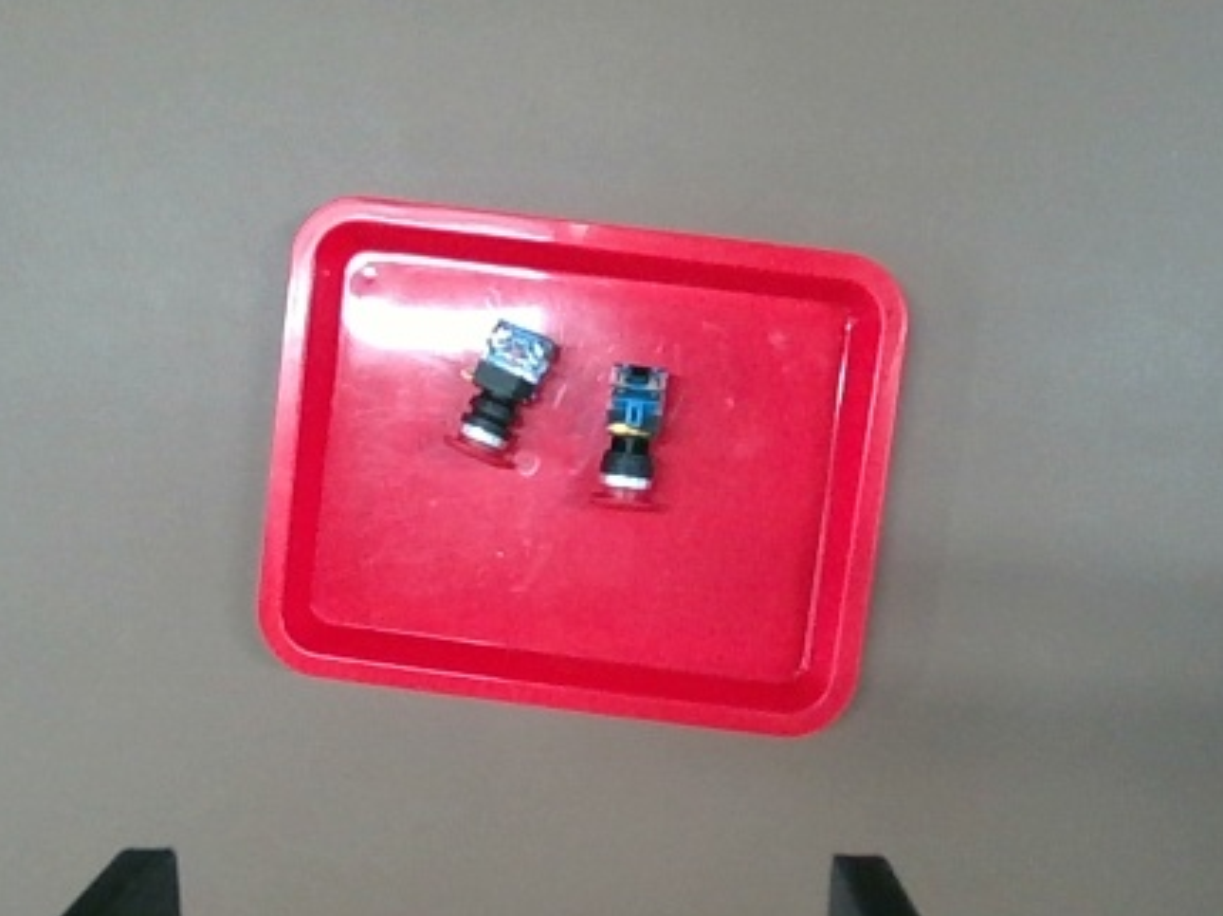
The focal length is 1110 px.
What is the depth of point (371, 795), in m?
0.649
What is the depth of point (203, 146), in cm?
61.9
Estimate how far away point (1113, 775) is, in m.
0.633
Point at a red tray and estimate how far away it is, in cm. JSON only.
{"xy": [425, 564], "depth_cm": 63.5}
